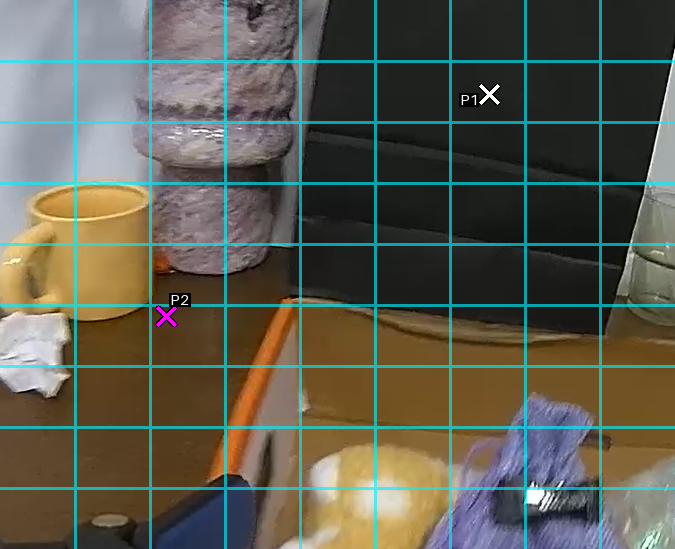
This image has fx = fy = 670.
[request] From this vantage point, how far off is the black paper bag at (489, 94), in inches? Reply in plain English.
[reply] It's about 18.0 inches away.
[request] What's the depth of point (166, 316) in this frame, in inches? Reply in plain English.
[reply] Its depth is about 18.8 inches.
